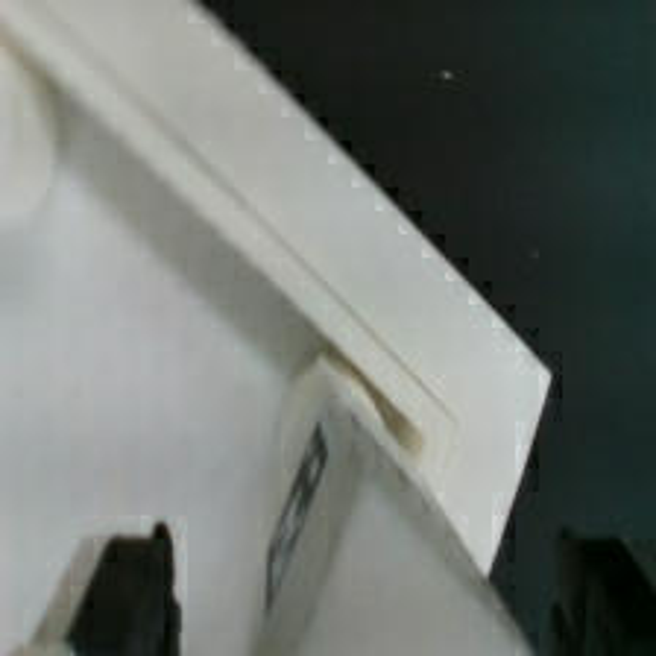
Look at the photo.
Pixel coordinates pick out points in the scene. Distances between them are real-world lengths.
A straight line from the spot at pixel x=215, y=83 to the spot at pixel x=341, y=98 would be 0.04 m long.
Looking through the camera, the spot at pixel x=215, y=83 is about 0.12 m away.
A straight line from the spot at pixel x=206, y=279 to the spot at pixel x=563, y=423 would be 0.12 m long.
